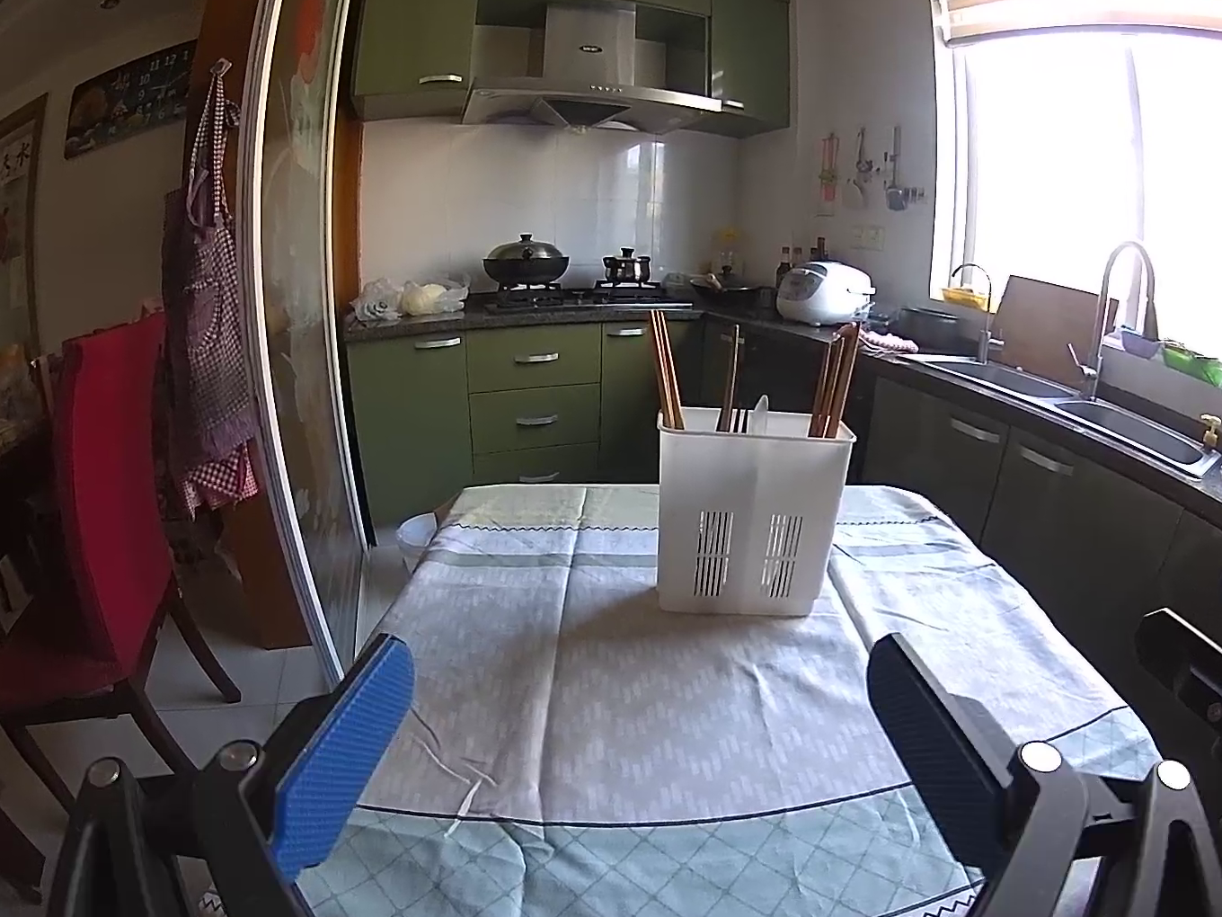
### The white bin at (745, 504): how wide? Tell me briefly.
Somewhere near 13.6 cm.

